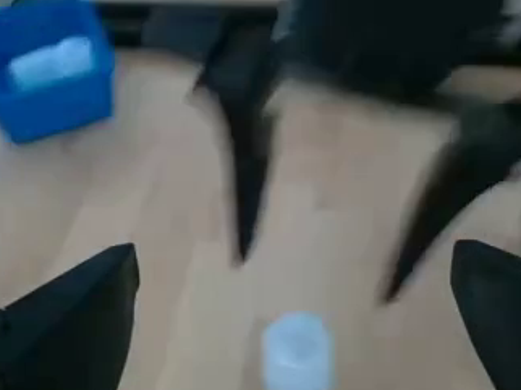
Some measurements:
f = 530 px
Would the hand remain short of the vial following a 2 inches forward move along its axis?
yes
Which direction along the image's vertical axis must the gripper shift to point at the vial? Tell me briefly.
Down in the wrist-cam view.
